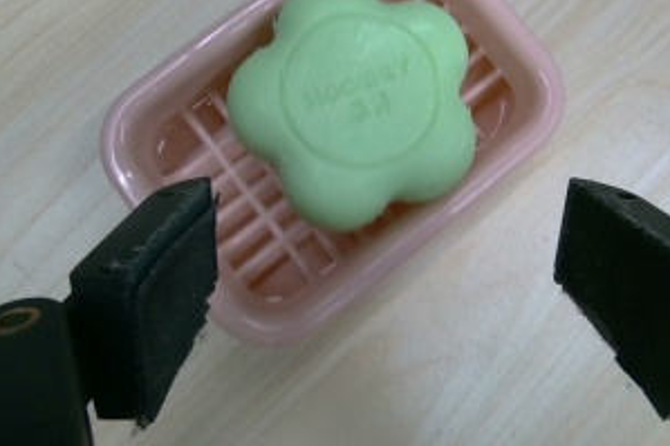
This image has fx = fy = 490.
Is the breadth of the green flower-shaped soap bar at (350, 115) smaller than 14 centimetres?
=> Yes.
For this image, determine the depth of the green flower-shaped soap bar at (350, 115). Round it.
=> 12 centimetres.
